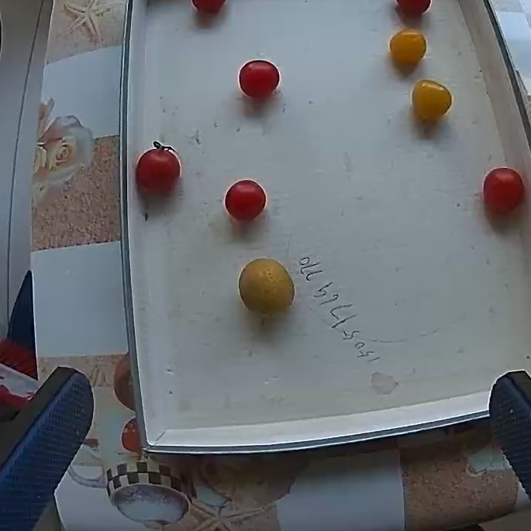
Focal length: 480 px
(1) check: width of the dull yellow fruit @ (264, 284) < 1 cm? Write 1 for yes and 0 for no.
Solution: 0
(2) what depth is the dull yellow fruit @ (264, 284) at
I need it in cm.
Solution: Around 21.7 cm.
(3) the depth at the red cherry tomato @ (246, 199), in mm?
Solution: Roughly 234 mm.
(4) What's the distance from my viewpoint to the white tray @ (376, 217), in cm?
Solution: It's 24.6 cm away.
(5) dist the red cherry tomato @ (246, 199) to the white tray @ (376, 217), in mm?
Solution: Approximately 68 mm.
